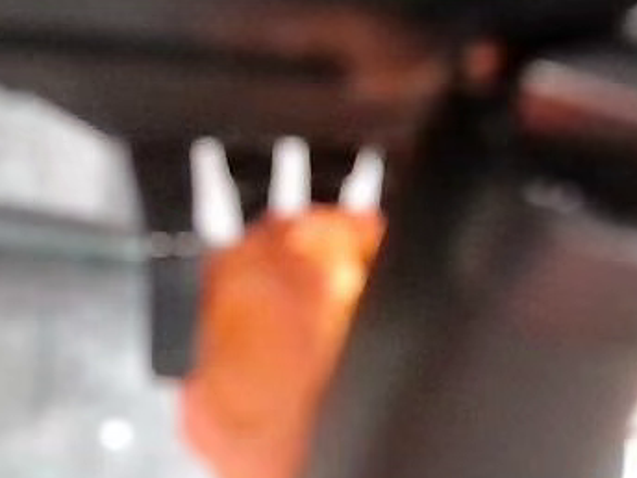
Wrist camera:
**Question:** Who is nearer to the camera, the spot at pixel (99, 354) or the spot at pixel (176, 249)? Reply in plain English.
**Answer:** The nearer to the camera, of the spot at pixel (99, 354) and the spot at pixel (176, 249), is the spot at pixel (176, 249).

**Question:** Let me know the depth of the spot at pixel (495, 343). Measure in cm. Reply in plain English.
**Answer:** The scene depth at the spot at pixel (495, 343) is 5.1 cm.

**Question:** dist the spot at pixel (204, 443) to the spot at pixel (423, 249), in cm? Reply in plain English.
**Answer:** The actual distance between the spot at pixel (204, 443) and the spot at pixel (423, 249) is close to 9.4 cm.

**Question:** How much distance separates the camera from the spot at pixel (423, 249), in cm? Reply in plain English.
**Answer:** Along the camera's viewing axis, the spot at pixel (423, 249) is 6.3 cm out.

